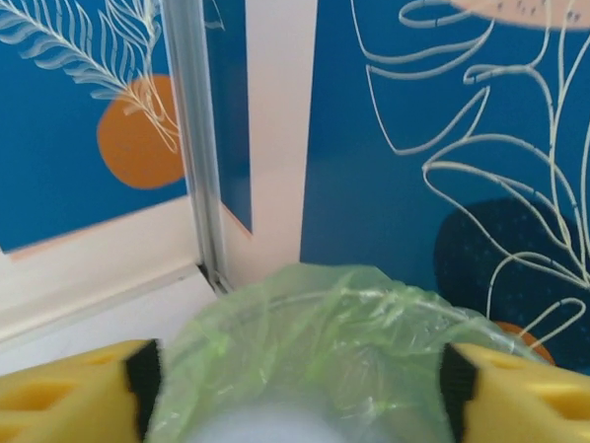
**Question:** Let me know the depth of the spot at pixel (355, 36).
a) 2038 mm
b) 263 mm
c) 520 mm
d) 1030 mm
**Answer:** b

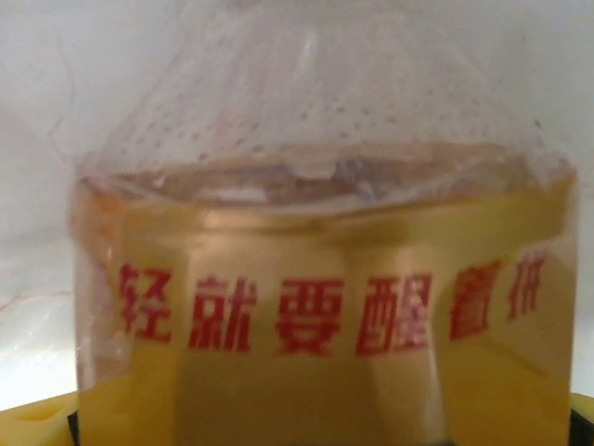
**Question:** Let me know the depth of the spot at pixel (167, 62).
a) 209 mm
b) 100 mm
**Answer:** b

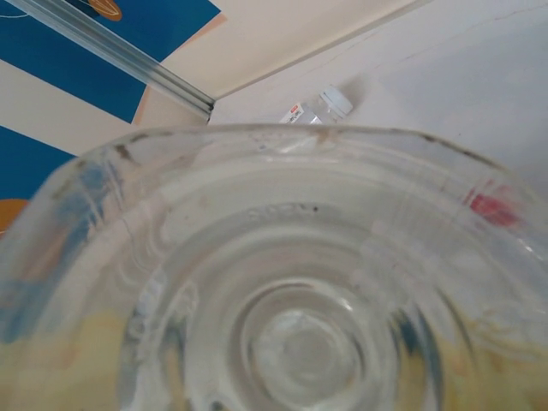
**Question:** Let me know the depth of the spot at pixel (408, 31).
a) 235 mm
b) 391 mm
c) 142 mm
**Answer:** b

